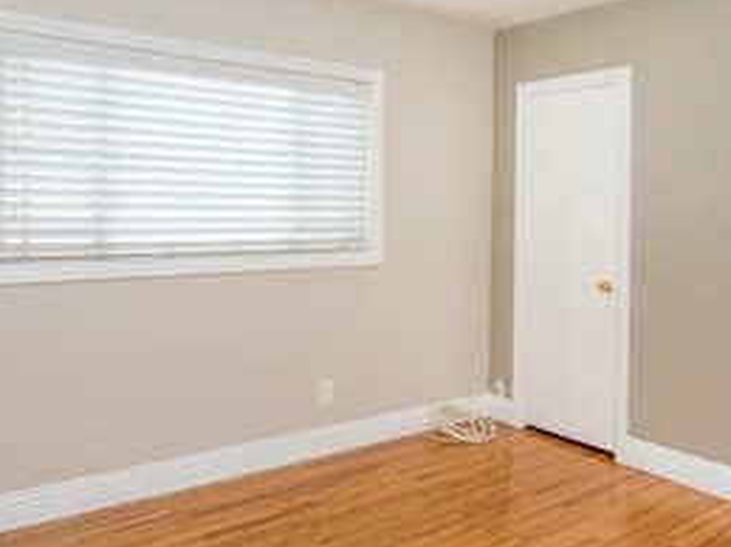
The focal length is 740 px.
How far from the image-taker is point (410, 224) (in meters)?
4.46

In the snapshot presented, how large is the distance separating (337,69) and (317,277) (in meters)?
1.16

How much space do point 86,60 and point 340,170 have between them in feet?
4.52

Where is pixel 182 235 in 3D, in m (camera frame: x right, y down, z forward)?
(-0.85, -0.21, 3.78)

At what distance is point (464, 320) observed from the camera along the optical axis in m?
4.72

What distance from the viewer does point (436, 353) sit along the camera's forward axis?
4.62 meters

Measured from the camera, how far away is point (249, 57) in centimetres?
383

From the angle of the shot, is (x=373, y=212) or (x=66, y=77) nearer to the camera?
(x=66, y=77)

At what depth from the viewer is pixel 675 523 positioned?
3.17m

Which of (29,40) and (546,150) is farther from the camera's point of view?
(546,150)

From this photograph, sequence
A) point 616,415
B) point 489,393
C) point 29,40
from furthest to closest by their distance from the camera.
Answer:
point 489,393
point 616,415
point 29,40

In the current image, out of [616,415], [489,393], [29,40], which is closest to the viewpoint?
[29,40]

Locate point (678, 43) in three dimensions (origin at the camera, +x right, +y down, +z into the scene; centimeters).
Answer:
(162, -119, 347)

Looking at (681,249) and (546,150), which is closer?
(681,249)

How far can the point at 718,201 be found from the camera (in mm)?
3352

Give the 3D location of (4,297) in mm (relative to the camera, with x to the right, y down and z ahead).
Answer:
(-1450, 74, 3393)

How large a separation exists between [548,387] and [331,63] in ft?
7.54

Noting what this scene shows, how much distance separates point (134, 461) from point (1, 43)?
192cm

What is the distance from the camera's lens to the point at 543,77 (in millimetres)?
4286

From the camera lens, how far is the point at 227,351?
3.92 meters

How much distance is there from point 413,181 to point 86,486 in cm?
226

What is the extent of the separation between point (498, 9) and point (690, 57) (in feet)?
3.93

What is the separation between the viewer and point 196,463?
12.7ft
